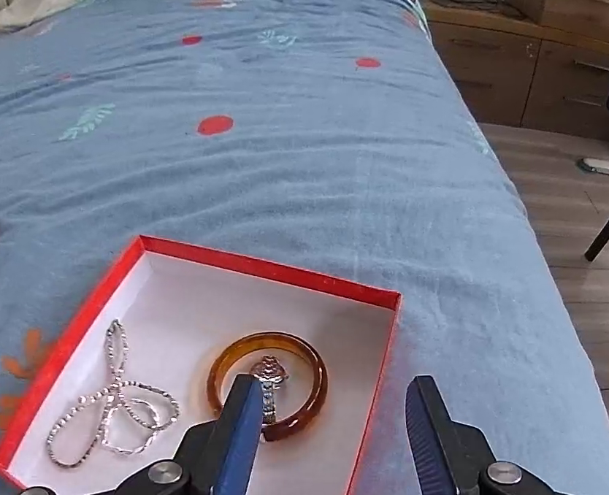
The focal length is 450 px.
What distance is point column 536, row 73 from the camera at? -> 1.404 m
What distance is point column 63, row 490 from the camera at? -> 0.228 m
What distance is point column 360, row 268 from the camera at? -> 0.347 m
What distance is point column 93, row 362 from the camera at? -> 0.294 m
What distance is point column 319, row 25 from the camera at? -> 0.857 m
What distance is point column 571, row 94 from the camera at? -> 1.428 m
